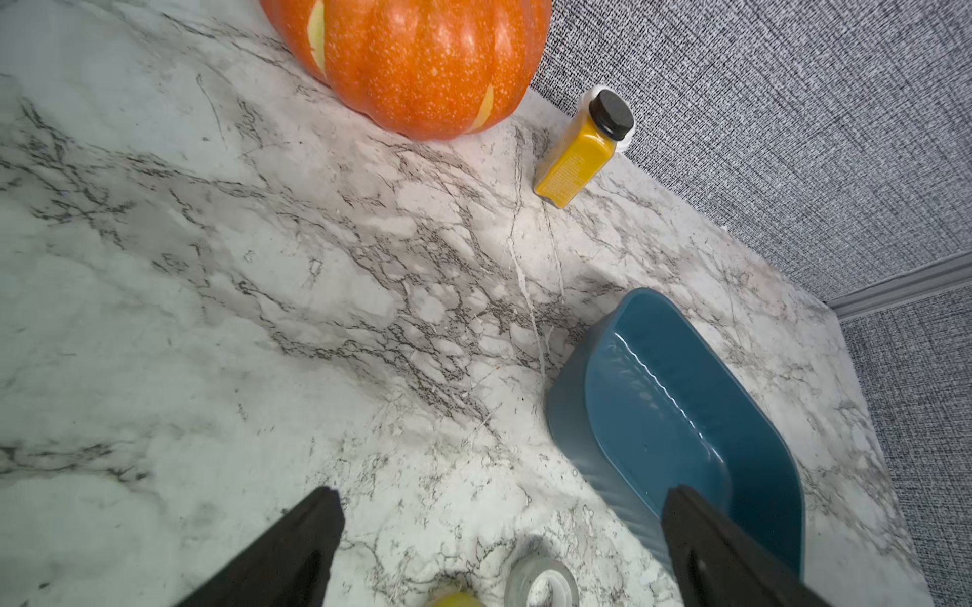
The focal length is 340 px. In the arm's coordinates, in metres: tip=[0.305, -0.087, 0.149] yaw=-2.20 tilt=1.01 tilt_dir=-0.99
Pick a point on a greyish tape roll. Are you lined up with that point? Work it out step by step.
Greyish tape roll: at (538, 570)
Going straight down, the gripper lands at: (383, 490)
Error right in the picture ≈ 0.099 m
Error up in the picture ≈ -0.043 m
Picture right, in the arm's axes = (cos(yaw), sin(yaw)) = (cos(-2.20), sin(-2.20)) = (-0.589, -0.808)
Picture up, in the arm's axes = (-sin(yaw), cos(yaw)) = (0.808, -0.589)
Move = error right × picture right + error up × picture up = 0.099 × (-0.589, -0.808) + (-0.043) × (0.808, -0.589) = (-0.093, -0.055) m
New position = tip + move = (0.305, -0.087) + (-0.093, -0.055) = (0.212, -0.142) m
Length of the move = √((-0.093)² + (-0.055)²) = 0.108 m
Lined up (within 0.02 m)? 0.108 ≥ 0.02, so no
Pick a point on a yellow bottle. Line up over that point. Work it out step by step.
Yellow bottle: at (602, 123)
Going straight down, the gripper lands at: (383, 490)
Error right in the picture ≈ 0.126 m
Error up in the picture ≈ 0.266 m
Picture right, in the arm's axes = (cos(yaw), sin(yaw)) = (cos(-2.20), sin(-2.20)) = (-0.589, -0.808)
Picture up, in the arm's axes = (-sin(yaw), cos(yaw)) = (0.808, -0.589)
Move = error right × picture right + error up × picture up = 0.126 × (-0.589, -0.808) + 0.266 × (0.808, -0.589) = (0.141, -0.258) m
New position = tip + move = (0.305, -0.087) + (0.141, -0.258) = (0.446, -0.345) m
Length of the move = √(0.141² + (-0.258)²) = 0.294 m
Lined up to begin with (within 0.02 m)? 0.294 ≥ 0.02, so no
